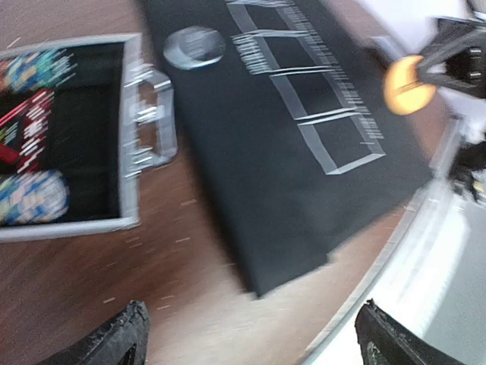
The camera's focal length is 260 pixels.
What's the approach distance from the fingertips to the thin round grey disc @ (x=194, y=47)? 24.9 cm
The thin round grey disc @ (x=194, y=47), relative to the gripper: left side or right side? Left
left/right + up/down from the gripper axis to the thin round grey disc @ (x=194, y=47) Left: 7.1 cm, up: 12.7 cm
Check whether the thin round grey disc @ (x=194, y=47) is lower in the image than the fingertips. No
